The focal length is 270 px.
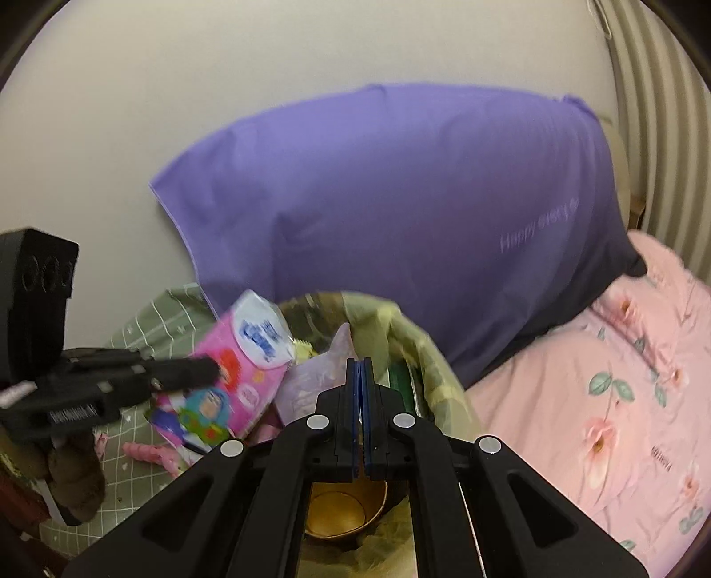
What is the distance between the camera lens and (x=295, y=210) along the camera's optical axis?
285 millimetres

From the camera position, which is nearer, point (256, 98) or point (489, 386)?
point (256, 98)

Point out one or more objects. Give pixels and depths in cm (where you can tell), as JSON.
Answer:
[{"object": "tissue pack", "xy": [257, 355], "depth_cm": 14.8}, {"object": "purple pillow", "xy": [400, 200], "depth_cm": 31.7}, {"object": "pale lilac wrapper", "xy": [315, 378]}, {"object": "golden bowl", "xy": [342, 511]}]

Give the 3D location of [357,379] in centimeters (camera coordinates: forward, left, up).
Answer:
(10.4, -0.1, -3.1)

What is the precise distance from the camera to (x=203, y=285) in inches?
12.34

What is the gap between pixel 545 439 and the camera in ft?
1.01

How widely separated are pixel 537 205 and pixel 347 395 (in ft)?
1.66

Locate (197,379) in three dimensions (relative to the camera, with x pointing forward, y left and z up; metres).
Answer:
(0.128, 0.087, -0.044)

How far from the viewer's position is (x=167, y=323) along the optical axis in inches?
14.66

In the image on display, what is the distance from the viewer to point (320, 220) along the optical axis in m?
0.29

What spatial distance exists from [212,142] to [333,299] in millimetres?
276

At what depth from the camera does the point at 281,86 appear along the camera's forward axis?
12.05 inches

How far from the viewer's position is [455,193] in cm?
34.0

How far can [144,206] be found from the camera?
0.31 m

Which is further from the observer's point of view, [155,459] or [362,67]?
[362,67]

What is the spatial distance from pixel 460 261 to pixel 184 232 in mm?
393

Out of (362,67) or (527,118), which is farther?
(527,118)

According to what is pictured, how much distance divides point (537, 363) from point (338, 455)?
50.9cm
